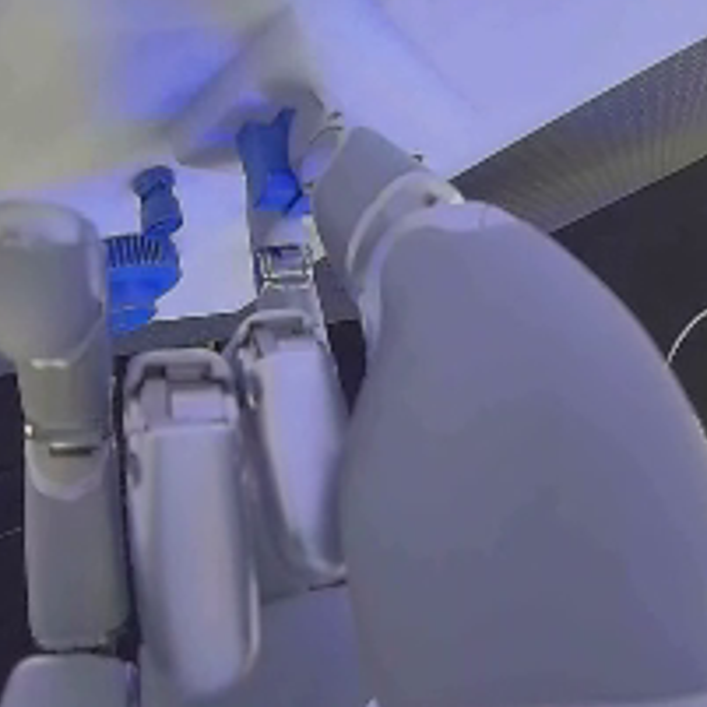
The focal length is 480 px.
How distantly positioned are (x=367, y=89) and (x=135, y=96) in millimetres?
66

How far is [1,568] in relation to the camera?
61.3cm

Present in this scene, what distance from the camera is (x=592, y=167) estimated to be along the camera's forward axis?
1.142 feet

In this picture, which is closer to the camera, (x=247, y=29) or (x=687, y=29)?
(x=247, y=29)

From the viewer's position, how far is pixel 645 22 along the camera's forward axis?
5.40 inches

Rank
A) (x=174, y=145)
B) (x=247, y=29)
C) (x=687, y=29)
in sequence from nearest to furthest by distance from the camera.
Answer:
1. (x=247, y=29)
2. (x=174, y=145)
3. (x=687, y=29)

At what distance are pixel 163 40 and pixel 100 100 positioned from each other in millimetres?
22

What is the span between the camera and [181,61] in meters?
0.10

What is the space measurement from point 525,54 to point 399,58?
0.04 meters

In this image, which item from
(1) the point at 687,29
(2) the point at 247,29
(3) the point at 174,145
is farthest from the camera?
(1) the point at 687,29

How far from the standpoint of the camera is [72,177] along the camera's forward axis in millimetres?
124

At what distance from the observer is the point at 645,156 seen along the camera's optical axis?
37.6 cm

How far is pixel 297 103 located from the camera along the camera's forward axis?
0.12m

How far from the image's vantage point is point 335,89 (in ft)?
0.41

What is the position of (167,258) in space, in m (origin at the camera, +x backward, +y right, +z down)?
(-0.188, -0.078, -0.031)

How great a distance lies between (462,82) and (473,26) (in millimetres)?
27

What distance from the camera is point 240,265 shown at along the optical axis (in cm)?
26.9

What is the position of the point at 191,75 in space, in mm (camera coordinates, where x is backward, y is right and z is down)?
(-108, -42, -55)

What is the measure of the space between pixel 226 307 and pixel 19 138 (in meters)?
0.25

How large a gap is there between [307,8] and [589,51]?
11.2cm

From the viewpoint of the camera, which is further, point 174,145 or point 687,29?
point 687,29

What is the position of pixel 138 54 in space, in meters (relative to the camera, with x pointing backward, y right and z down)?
(-0.094, -0.050, -0.054)
